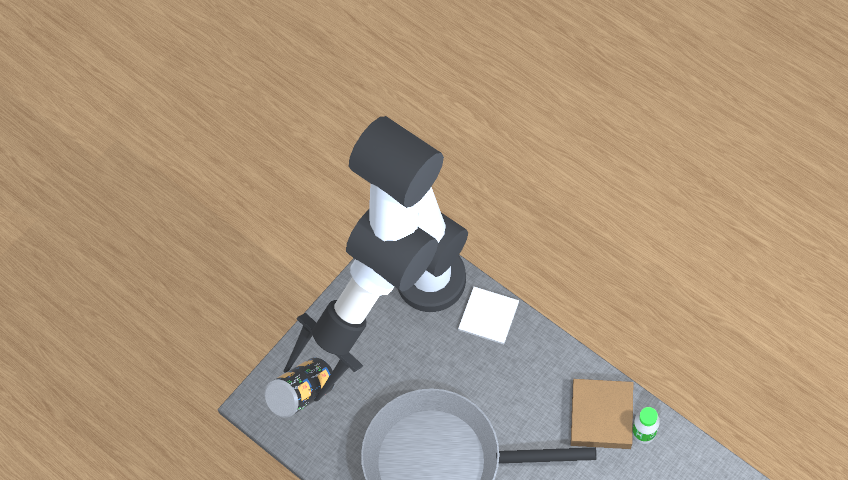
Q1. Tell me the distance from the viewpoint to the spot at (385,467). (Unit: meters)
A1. approx. 2.71 m

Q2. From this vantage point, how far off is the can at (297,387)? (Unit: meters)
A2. approx. 2.52 m

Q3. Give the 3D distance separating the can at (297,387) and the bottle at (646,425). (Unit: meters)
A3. approx. 0.60 m

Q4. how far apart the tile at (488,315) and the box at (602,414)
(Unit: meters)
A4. approx. 0.28 m

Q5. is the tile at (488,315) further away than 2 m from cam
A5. yes

